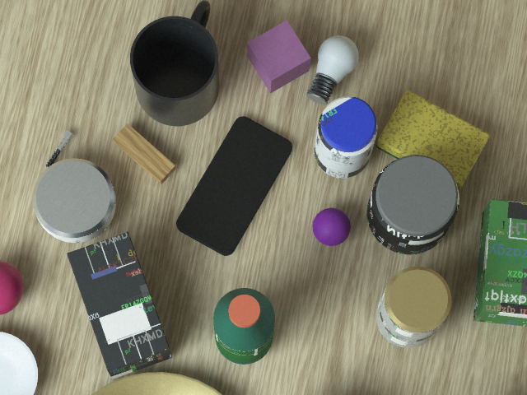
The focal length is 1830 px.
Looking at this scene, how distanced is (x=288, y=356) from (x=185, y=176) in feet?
0.724

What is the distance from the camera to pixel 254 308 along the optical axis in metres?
1.740

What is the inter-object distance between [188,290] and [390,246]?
0.711 feet

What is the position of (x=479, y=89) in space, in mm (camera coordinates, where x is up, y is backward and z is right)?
(116, -1969, 232)

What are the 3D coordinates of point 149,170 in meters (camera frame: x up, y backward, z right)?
(0.028, -1.928, -0.120)

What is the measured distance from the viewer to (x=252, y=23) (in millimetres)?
1982

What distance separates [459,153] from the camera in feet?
6.314

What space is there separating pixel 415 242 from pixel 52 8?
1.555ft

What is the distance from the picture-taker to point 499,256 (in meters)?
1.859

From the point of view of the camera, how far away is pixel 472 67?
6.476ft

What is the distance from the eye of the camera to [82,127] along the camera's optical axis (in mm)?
1954

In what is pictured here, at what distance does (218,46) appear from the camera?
77.77 inches

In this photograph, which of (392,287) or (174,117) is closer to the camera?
(392,287)

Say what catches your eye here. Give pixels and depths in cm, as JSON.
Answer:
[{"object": "mug", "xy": [176, 68], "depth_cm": 196.5}, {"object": "bulb", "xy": [332, 67], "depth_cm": 193.3}]

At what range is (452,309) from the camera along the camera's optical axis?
1917 millimetres

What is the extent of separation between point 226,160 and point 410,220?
22.3cm
